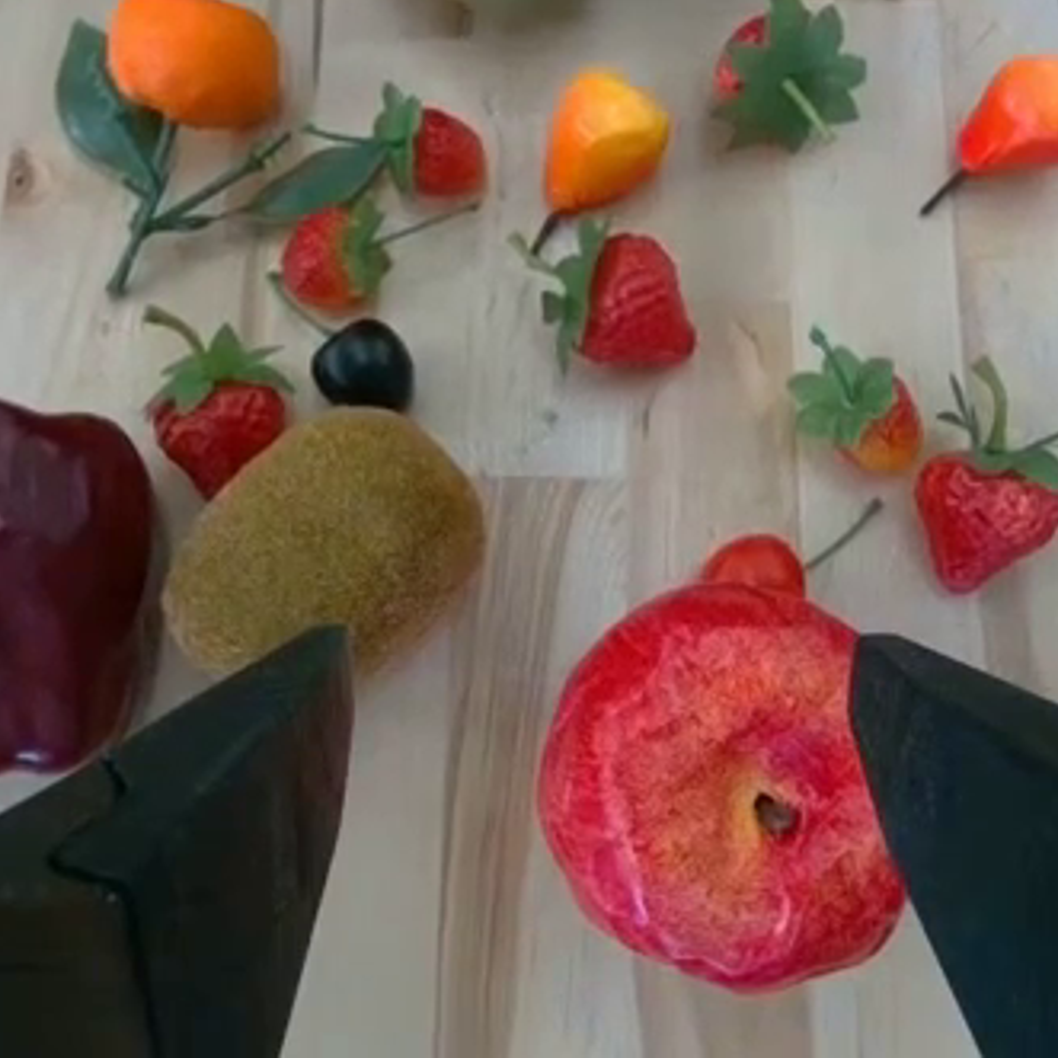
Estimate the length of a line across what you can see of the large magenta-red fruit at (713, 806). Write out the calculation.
True span ≈ 7.2 cm
Opposite edges: (675, 590), (746, 989)
Span in the image = sqrt((746 - 675)^2 + (989 - 590)^2) = 405 px
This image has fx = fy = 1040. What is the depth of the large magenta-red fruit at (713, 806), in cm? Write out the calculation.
Depth = focal length * true span / span in the image = 1040 * 7.2 / 405 = 18.5 cm
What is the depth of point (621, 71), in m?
0.288
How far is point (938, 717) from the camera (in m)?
0.088
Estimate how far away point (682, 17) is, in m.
0.291
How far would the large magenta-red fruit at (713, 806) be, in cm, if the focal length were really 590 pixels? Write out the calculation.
Depth = focal length * true span / span in the image = 590 * 7.2 / 405 = 10.5 cm
